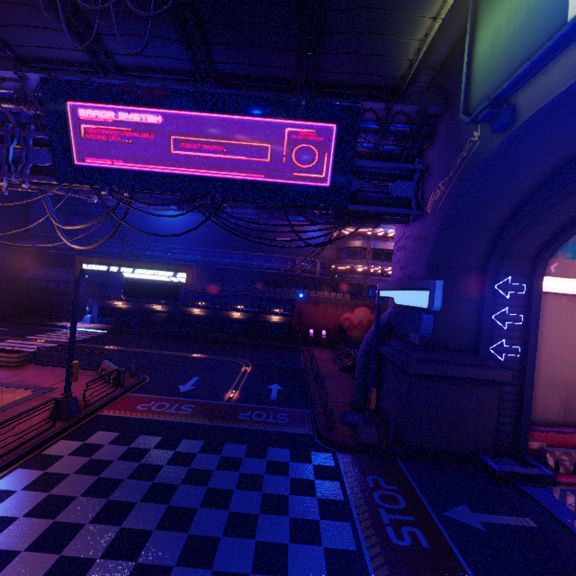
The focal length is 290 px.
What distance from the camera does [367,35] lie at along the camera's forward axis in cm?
1006

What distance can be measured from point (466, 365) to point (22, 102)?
78.9 feet

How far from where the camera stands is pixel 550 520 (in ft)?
31.1

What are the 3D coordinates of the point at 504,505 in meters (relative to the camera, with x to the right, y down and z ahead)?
(7.53, 7.56, 10.02)

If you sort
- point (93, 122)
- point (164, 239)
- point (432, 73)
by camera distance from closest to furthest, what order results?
point (93, 122)
point (432, 73)
point (164, 239)

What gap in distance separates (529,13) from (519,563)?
14.5 m

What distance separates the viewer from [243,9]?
9508 mm

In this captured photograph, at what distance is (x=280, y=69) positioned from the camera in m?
11.9

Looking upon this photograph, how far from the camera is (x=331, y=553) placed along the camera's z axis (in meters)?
7.55

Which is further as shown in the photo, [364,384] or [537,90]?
[364,384]

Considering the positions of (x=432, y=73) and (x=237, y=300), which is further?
(x=237, y=300)

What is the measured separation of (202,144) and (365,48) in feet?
24.8

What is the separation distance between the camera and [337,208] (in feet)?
48.3

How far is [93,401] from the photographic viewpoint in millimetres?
14656

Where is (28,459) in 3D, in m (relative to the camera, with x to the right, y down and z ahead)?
(-9.16, 6.05, 10.16)

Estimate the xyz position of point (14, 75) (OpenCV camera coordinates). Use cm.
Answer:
(-1232, -960, 1299)

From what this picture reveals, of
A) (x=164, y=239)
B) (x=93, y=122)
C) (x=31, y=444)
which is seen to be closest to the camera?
(x=31, y=444)

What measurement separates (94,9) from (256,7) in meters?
4.82

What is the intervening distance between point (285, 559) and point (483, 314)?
1188 centimetres

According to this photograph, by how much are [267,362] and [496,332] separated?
58.8 feet

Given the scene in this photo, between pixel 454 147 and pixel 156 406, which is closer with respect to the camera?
pixel 454 147

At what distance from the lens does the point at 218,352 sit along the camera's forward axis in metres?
28.2

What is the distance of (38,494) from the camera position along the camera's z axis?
8.64 m
